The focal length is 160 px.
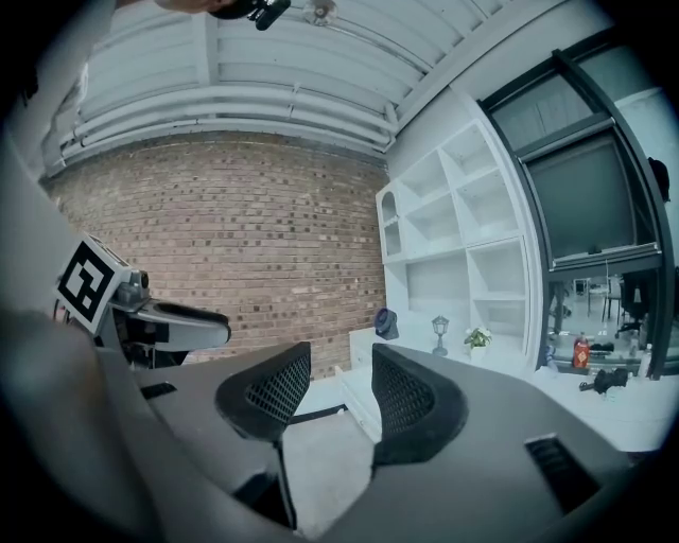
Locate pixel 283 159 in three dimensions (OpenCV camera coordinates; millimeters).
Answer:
(-509, -944, 1247)

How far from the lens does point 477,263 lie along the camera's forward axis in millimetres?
714

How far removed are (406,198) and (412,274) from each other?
0.671 m

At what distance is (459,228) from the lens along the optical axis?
72.5 cm

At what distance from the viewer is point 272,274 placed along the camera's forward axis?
3.659ft

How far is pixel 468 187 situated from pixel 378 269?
0.983 metres

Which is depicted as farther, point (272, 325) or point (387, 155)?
point (387, 155)

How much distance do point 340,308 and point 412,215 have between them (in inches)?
35.91

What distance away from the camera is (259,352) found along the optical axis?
0.085 meters

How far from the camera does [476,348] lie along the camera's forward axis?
0.504 m

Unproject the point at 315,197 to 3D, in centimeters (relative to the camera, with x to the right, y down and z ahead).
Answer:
(-21.6, -57.9, 131.7)

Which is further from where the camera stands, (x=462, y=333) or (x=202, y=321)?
(x=462, y=333)

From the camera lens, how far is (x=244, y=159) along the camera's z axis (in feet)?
3.635

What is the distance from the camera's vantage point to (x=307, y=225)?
1260mm

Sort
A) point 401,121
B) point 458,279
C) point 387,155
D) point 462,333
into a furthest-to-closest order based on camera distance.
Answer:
point 387,155 > point 401,121 > point 458,279 > point 462,333

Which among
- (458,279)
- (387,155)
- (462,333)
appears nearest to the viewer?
(462,333)

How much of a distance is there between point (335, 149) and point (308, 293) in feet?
4.833

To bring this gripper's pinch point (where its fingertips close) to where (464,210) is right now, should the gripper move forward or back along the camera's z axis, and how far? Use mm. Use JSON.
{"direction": "forward", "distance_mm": 623}

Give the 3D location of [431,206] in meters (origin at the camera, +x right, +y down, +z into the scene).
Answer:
(0.592, -0.383, 0.937)

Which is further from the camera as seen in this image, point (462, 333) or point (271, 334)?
point (271, 334)

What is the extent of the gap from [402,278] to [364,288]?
1.185 feet

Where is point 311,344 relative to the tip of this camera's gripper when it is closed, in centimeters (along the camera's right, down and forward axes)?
(-22.0, 56.2, 105.2)

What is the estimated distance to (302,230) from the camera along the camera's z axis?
4.077 ft

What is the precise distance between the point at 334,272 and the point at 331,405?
1142 mm

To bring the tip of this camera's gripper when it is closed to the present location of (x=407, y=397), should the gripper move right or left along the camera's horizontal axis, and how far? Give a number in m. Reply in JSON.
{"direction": "right", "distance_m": 0.040}

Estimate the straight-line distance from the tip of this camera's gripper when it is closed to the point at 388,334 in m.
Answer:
0.947

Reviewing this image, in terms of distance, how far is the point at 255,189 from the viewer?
112.7 cm
